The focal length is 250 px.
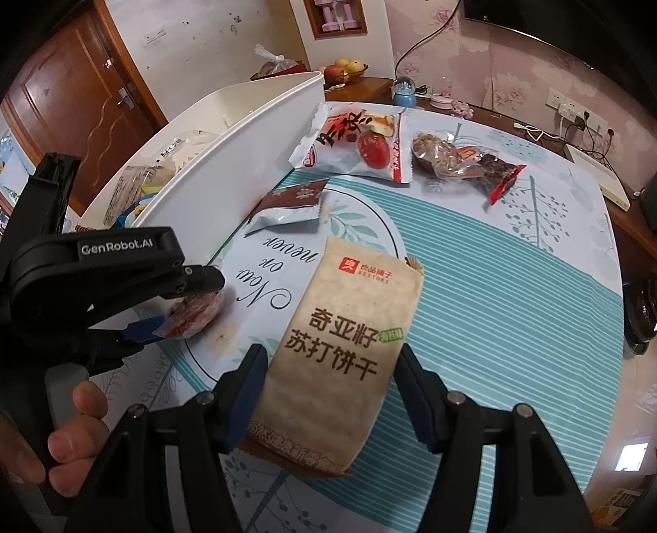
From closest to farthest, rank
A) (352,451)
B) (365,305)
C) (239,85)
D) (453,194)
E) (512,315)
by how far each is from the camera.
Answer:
(352,451), (365,305), (512,315), (453,194), (239,85)

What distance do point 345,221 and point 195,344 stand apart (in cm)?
16.2

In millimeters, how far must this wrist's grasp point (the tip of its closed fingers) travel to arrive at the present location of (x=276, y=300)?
71

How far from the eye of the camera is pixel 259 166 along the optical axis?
0.693 feet

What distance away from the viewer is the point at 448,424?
6.4 centimetres

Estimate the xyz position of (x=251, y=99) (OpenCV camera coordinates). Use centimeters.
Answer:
(-11.9, -28.1, 29.5)

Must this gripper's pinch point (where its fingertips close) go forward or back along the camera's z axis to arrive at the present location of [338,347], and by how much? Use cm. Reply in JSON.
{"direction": "back", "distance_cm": 1.9}

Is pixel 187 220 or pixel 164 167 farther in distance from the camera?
pixel 164 167

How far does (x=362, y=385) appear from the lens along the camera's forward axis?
103 millimetres

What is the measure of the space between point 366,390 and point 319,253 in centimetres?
12.0

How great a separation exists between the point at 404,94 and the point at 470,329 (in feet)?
3.50

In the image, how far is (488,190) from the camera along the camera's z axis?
0.18m

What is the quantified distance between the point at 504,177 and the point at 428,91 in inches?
44.97

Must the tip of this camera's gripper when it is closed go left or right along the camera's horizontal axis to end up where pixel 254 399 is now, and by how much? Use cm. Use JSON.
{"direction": "left", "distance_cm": 3.2}

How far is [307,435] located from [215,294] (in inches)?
4.53

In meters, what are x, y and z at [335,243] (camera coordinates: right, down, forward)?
(0.003, -0.021, 0.134)

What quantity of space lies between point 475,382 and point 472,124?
32.4cm

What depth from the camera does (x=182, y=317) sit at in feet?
0.49

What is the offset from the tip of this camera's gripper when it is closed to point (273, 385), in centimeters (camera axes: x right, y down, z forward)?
(-2.7, 1.0, -2.4)

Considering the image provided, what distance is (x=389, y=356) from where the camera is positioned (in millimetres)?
107

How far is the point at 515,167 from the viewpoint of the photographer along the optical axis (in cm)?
16.6

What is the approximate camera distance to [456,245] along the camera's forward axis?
17.4 centimetres

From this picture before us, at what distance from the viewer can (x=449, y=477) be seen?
1.65 inches

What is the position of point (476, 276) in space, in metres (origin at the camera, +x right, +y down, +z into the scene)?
(0.106, -0.004, 0.159)

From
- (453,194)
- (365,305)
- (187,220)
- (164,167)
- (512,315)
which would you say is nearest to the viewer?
(365,305)

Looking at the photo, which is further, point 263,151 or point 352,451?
point 263,151
